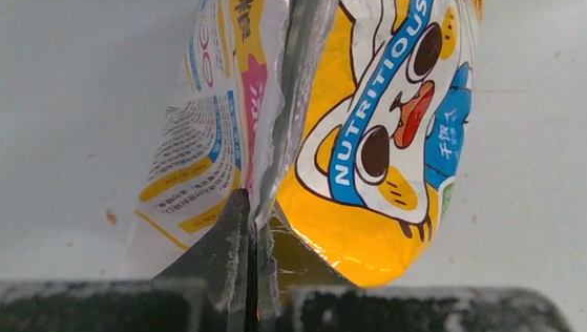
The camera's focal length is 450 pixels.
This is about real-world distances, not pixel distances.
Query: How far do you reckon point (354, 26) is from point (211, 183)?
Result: 8.1 centimetres
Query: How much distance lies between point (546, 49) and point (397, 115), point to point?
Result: 24.5 centimetres
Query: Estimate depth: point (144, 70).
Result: 39.5 centimetres
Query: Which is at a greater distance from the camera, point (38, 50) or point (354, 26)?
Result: Point (38, 50)
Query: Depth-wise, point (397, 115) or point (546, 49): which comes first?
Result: Point (397, 115)
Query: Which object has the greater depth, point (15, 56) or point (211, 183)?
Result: Point (15, 56)
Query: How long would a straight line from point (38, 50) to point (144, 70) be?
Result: 11.0 centimetres
